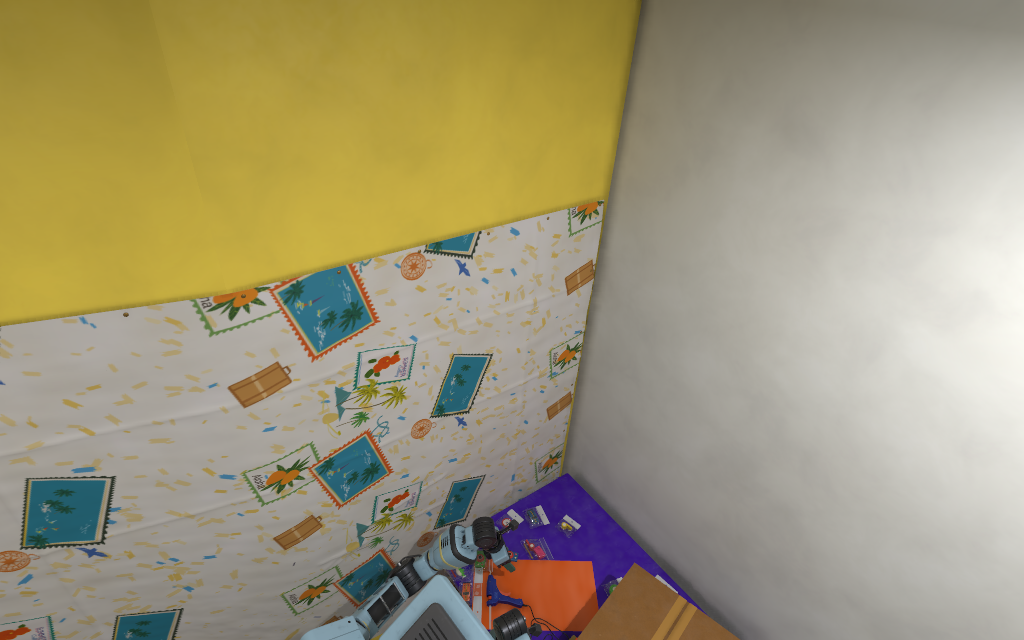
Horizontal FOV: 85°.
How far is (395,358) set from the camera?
1482 millimetres

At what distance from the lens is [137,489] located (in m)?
1.295

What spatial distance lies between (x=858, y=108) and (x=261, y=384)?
1.379 meters

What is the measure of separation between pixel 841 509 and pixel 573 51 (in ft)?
4.254

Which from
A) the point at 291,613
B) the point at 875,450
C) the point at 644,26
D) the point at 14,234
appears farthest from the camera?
the point at 291,613

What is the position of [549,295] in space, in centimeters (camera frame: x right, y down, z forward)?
(11.6, -7.6, 172.4)

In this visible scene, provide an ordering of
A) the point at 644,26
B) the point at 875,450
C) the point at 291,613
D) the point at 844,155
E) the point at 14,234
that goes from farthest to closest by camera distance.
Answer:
the point at 291,613 > the point at 644,26 > the point at 875,450 > the point at 844,155 > the point at 14,234

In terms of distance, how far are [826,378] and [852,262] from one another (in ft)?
0.938

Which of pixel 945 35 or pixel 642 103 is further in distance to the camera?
pixel 642 103

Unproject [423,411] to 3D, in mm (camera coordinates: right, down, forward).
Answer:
(-263, 272, 1653)

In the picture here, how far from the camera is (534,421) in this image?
6.707 feet

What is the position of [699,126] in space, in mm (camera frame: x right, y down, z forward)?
(462, -477, 1370)

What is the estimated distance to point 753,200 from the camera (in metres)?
1.312

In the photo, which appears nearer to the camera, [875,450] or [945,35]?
[945,35]

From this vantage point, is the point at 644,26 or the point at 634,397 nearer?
the point at 644,26

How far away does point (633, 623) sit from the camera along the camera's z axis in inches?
61.10

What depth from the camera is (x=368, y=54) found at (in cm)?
106.7

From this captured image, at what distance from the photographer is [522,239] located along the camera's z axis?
1544 millimetres

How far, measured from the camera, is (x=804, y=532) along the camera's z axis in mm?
1474

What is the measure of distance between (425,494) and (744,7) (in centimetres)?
162.6

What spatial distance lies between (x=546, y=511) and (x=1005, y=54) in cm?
183.2

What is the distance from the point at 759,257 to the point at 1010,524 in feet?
2.334

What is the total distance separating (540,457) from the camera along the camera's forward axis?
2.209m
